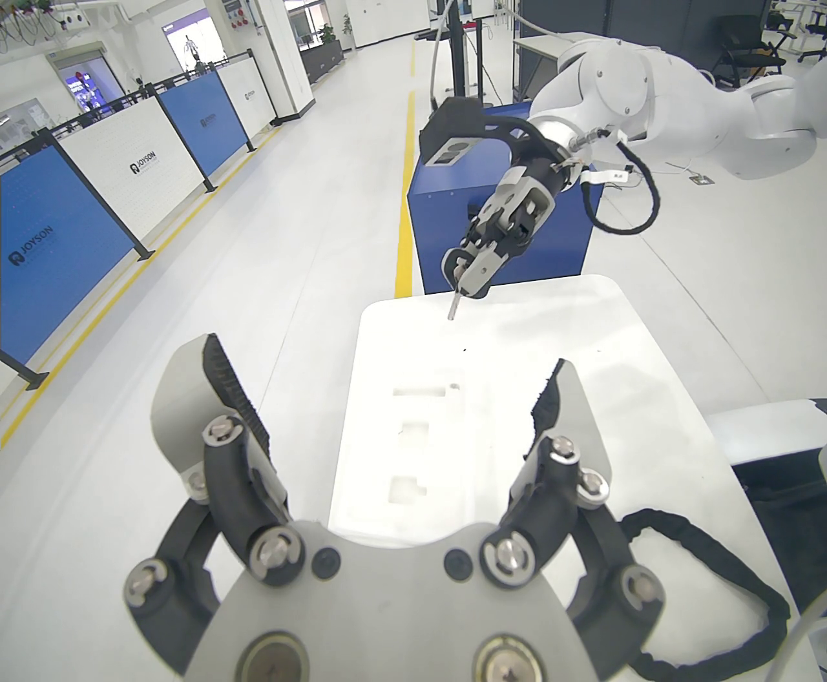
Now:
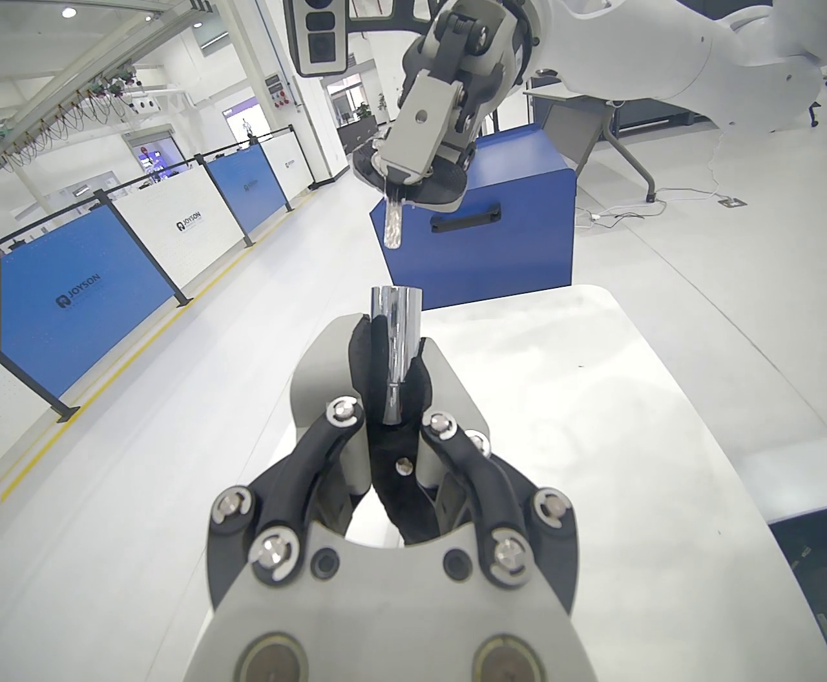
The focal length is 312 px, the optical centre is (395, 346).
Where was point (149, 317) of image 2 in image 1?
[110, 273]
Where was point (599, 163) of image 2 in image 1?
hidden
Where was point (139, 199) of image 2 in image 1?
[87, 138]
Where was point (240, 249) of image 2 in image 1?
[201, 195]
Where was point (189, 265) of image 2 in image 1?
[147, 213]
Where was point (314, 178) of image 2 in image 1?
[276, 113]
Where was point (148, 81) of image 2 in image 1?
out of view
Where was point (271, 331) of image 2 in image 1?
[255, 291]
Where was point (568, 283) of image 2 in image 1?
[579, 272]
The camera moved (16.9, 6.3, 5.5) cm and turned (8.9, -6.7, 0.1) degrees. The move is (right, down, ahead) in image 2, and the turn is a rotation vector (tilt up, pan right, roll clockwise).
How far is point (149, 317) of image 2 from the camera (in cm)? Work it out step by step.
Same point in image 1: (110, 273)
Lens distortion: too large to triangulate
Estimated depth ≈ 283.8 cm
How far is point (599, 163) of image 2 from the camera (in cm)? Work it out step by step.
Same point in image 1: hidden, so can't triangulate
Estimated depth ≈ 284.3 cm
